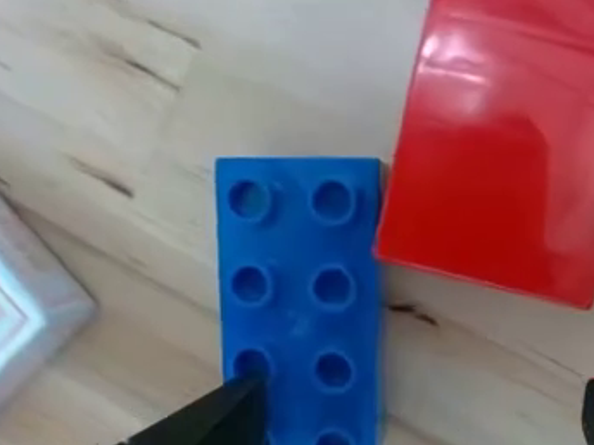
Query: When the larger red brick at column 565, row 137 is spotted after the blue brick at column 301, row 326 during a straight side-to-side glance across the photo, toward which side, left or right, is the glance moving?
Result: Right.
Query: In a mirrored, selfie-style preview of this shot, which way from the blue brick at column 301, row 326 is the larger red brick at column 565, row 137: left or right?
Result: Left.
